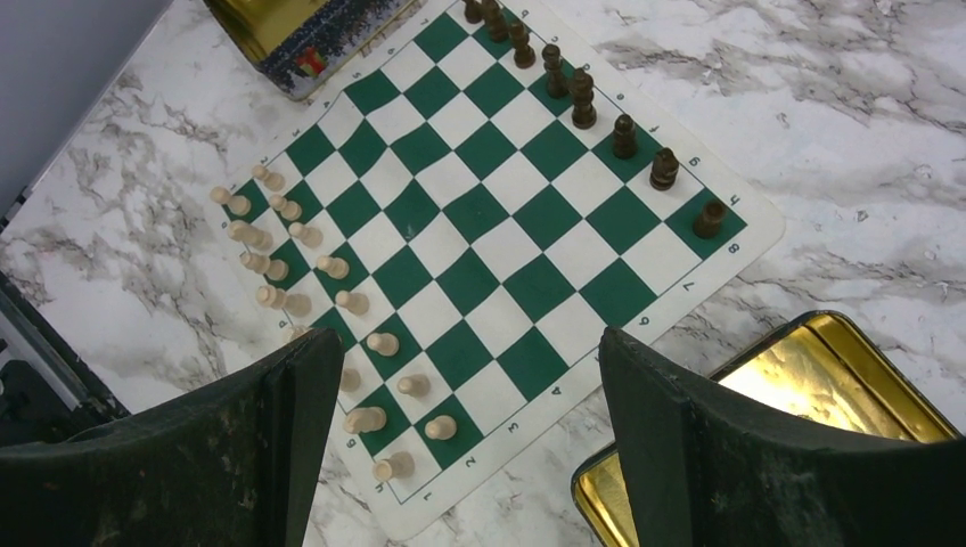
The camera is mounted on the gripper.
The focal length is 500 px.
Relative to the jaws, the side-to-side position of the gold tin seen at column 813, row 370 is 19.8 cm to the right.
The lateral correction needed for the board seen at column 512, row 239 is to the right.
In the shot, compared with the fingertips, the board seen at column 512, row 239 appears higher.
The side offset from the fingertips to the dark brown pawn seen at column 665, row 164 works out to 11.7 cm to the right.
